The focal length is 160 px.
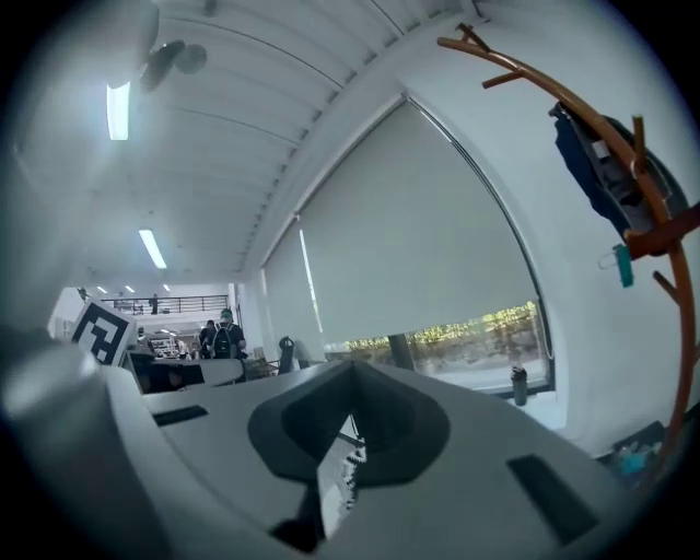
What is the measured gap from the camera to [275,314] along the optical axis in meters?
2.620

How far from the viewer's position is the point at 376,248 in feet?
3.739

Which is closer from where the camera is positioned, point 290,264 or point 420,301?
point 420,301

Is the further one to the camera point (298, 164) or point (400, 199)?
point (298, 164)

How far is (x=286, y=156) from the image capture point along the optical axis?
1.516 metres

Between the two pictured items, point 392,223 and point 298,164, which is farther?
point 298,164

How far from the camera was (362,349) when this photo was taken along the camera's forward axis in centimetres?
138.9

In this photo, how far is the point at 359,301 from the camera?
1.265m

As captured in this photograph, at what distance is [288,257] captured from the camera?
2211 millimetres

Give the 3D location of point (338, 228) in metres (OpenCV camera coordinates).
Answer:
(-0.130, -0.457, 1.434)

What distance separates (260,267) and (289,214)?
162.2 cm

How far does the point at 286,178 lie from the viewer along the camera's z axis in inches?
65.09

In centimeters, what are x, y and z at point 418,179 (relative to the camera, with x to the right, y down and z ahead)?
(40.8, -62.1, 90.4)

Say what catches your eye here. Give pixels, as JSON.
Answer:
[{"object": "garment", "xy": [336, 479]}]

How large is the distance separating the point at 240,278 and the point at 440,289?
4.304m

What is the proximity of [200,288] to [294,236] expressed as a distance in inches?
260.56

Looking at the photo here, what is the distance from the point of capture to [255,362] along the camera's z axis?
225.0 centimetres

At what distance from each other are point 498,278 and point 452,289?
0.774ft
